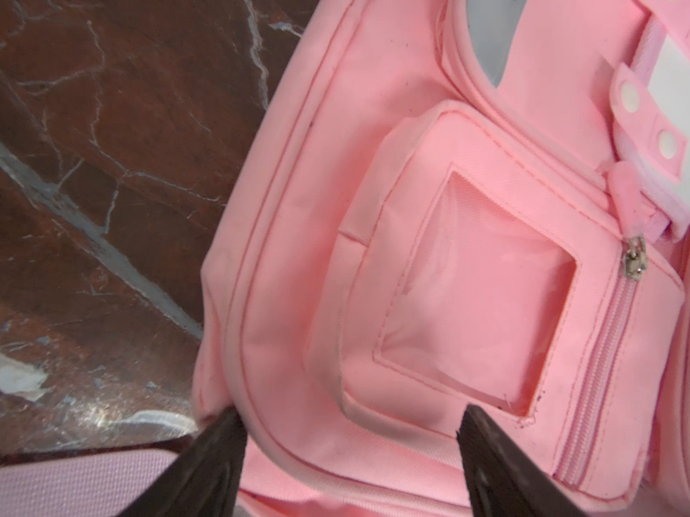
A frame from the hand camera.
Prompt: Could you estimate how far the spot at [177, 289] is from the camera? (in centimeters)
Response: 12.8 cm

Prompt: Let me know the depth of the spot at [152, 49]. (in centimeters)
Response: 11.8 cm

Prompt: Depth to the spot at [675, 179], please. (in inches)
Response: 5.1 in

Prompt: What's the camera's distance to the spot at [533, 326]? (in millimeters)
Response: 119 mm

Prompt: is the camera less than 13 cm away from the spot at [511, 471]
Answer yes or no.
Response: yes

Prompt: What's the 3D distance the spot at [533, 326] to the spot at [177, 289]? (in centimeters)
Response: 15.2 cm

